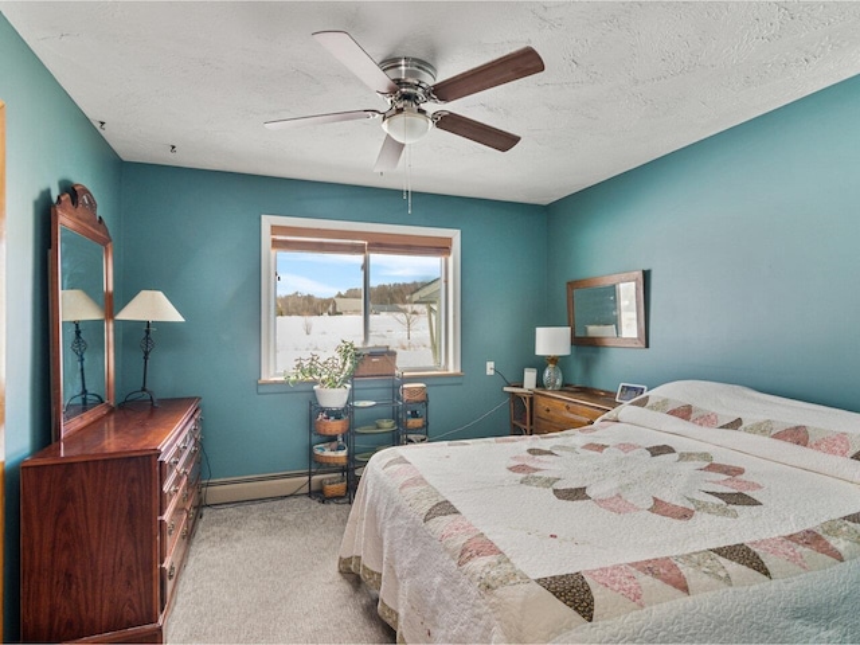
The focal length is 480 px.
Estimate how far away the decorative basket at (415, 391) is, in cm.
386.5
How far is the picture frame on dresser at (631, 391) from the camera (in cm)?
339.5
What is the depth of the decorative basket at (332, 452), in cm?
350.7
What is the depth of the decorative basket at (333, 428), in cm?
352.7
